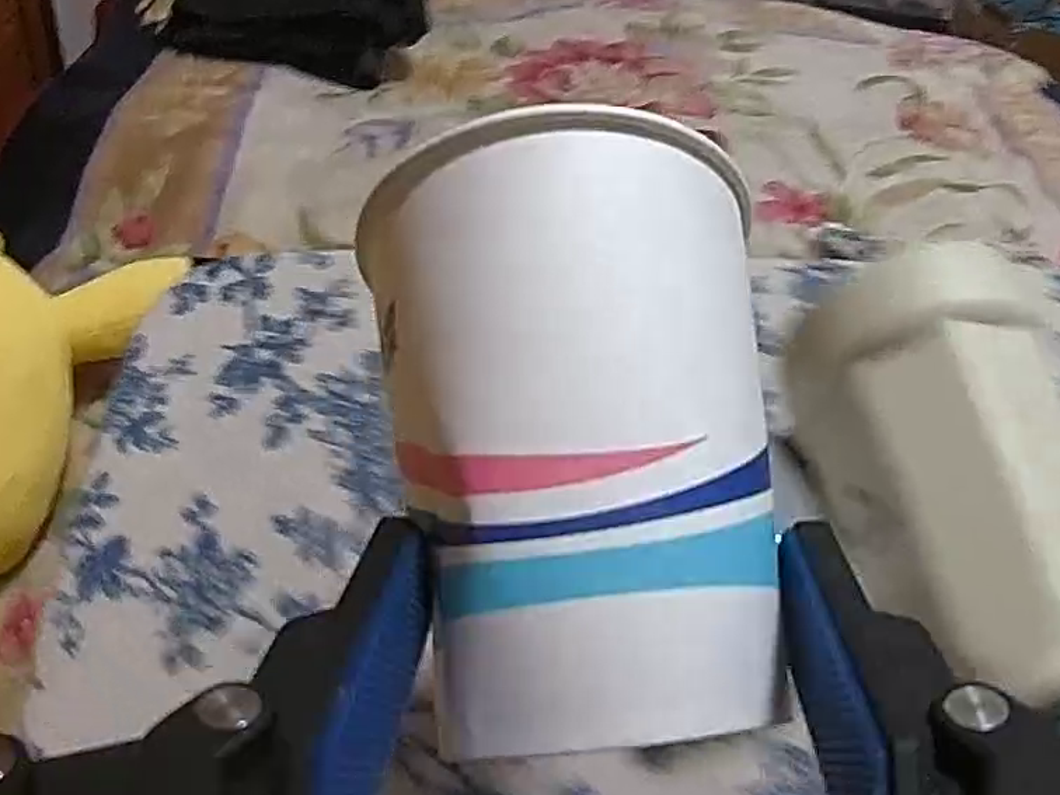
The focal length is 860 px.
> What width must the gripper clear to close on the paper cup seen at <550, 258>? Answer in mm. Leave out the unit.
49
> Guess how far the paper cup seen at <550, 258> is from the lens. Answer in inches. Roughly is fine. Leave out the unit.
4
